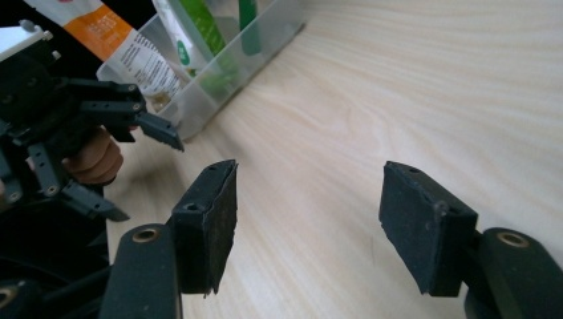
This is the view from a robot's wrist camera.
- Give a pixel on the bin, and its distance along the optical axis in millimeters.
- (219, 73), 311 mm
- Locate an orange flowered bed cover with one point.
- I can't spot any orange flowered bed cover.
